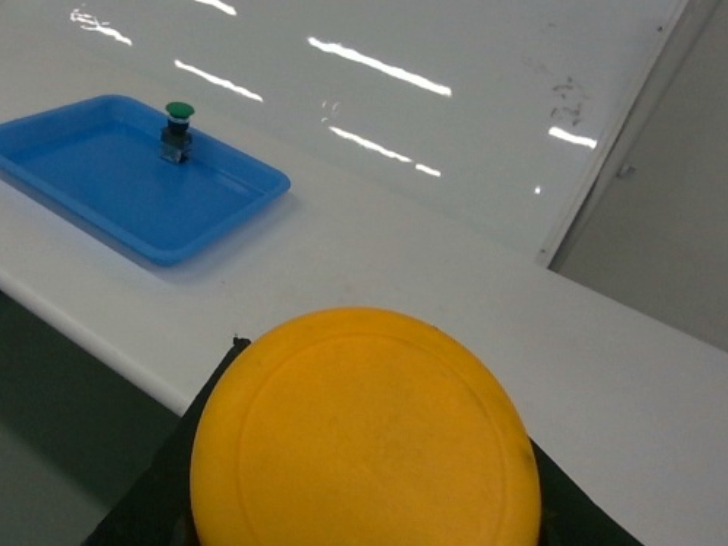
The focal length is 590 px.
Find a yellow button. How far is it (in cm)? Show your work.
Position in the image: (361, 444)
Endpoints: (196, 440), (528, 440)
Size in the image = 528 - 196 = 332 px
Physical size ≈ 4.0 cm
Depth = focal length · physical size / size in the image = 590 · 4.0 / 332 = 7.1 cm
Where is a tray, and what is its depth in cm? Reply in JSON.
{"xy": [85, 155], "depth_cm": 75.8}
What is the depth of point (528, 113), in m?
0.805
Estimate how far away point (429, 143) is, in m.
0.853
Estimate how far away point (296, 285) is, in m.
0.639
